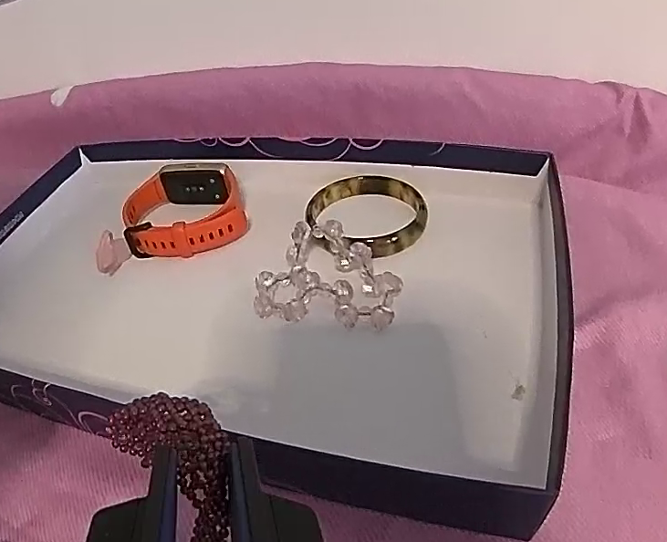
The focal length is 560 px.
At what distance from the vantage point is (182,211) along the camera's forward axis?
0.313 m

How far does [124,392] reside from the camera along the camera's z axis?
0.213 metres

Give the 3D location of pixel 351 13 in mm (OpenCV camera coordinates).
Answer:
(19, -168, 341)

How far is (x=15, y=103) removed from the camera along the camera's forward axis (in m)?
0.440

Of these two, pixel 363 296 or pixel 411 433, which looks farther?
pixel 363 296

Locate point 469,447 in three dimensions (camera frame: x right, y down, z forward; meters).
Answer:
(0.049, 0.059, 0.182)

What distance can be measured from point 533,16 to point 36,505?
0.366 metres

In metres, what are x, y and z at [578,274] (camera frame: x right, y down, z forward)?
(0.115, -0.001, 0.242)

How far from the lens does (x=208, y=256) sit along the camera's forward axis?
27.6cm

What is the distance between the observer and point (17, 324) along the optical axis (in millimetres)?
252

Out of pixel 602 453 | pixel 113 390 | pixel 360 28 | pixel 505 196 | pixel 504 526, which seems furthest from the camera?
pixel 360 28

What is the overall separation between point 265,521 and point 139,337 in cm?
16.9

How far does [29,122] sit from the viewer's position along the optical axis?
1.424 feet

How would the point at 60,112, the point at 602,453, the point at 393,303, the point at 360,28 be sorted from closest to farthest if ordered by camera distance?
1. the point at 602,453
2. the point at 393,303
3. the point at 360,28
4. the point at 60,112

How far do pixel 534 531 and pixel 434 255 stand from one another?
14.0 cm

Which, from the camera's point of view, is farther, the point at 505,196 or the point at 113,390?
the point at 505,196

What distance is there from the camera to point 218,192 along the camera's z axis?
307 millimetres

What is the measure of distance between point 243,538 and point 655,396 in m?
0.177

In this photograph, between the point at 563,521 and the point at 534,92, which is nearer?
the point at 563,521

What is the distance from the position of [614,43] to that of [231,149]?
0.251 m

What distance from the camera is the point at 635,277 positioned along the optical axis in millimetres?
235

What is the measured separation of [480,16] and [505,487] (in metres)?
0.284

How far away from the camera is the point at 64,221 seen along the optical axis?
0.323 meters
